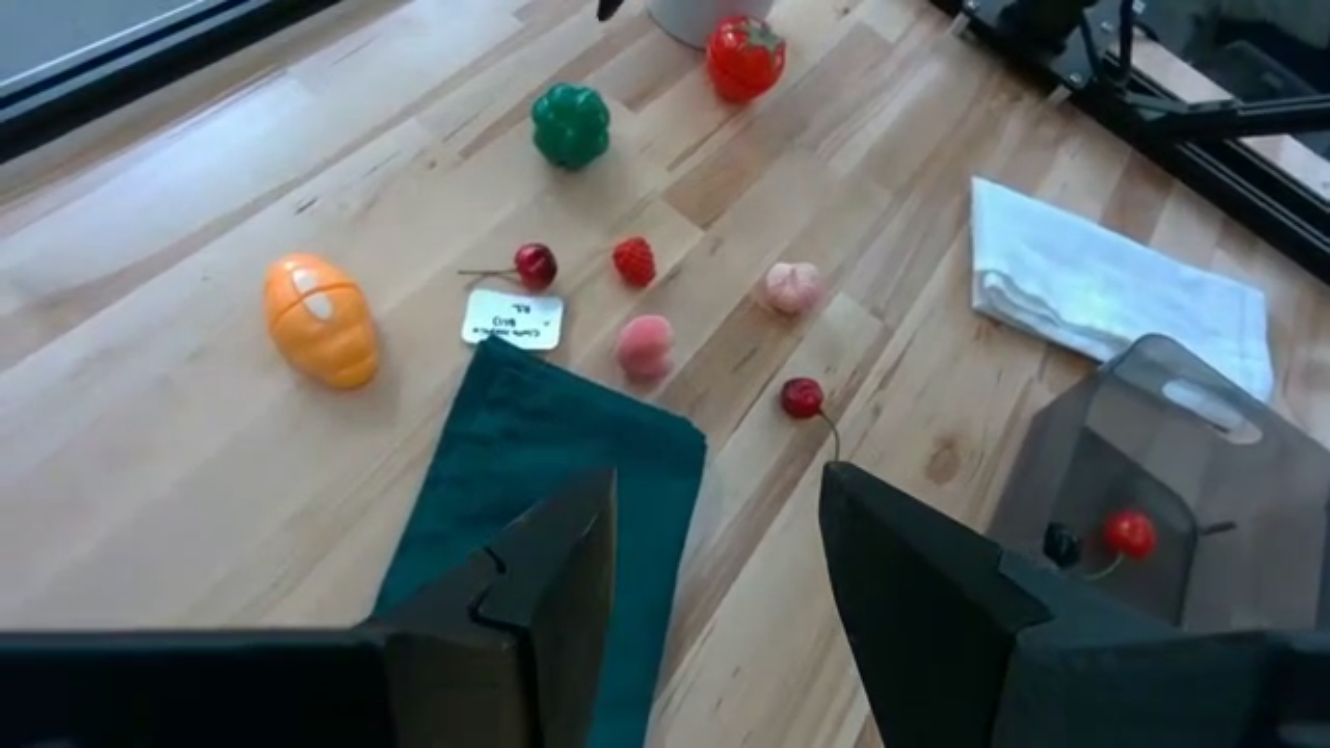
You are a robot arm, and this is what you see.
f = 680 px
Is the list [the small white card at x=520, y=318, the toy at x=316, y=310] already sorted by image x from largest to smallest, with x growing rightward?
yes
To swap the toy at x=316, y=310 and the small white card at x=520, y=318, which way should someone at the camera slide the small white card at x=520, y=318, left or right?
left
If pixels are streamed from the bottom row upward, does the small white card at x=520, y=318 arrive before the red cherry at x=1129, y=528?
no
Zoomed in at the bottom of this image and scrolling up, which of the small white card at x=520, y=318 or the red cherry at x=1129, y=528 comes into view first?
the red cherry
